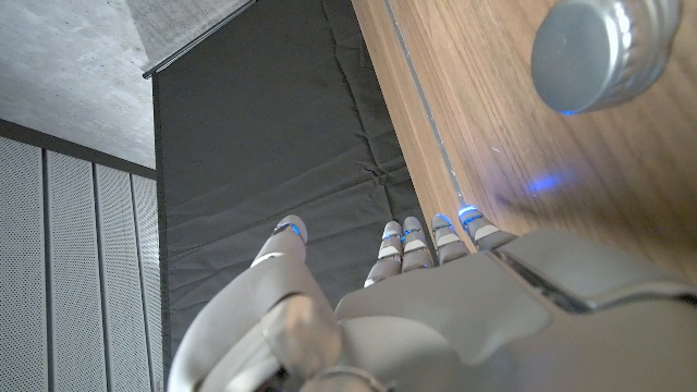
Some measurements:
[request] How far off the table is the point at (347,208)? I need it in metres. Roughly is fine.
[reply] Roughly 0.17 meters
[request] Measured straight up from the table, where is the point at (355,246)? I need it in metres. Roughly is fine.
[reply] Roughly 0.18 meters
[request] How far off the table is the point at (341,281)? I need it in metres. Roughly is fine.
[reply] Roughly 0.24 meters
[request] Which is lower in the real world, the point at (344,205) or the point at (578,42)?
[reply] The point at (578,42)
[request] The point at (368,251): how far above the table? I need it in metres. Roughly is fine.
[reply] Roughly 0.15 meters
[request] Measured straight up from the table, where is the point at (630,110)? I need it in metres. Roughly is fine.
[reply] Roughly 0.00 meters
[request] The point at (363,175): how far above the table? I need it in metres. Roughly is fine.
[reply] Roughly 0.10 meters
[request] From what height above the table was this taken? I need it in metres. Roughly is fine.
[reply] Roughly 0.09 meters
